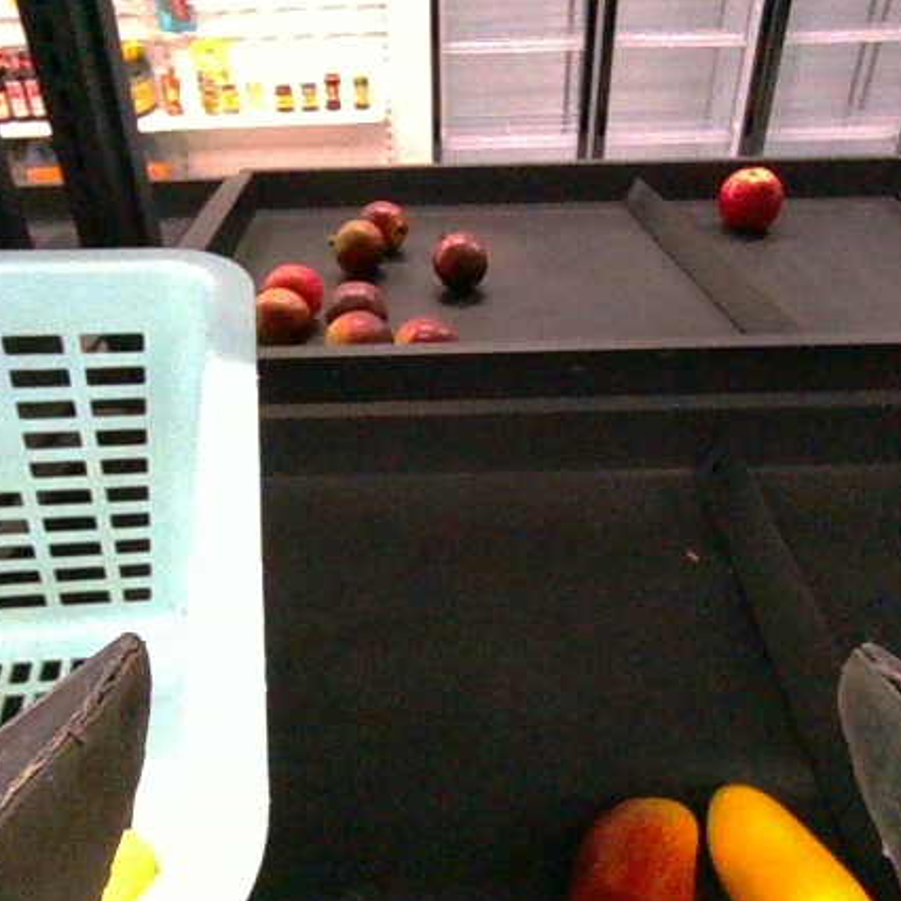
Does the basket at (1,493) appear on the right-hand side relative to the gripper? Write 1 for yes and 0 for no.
0
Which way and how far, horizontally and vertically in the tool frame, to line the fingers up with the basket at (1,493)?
Left: 20.7cm, down: 13.1cm.
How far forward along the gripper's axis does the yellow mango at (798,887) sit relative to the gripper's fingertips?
19.5cm.
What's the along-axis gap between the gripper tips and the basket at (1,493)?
25.8cm.
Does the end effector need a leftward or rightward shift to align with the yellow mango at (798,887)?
Right.
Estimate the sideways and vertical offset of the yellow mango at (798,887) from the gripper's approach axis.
Right: 18.5cm, down: 33.0cm.
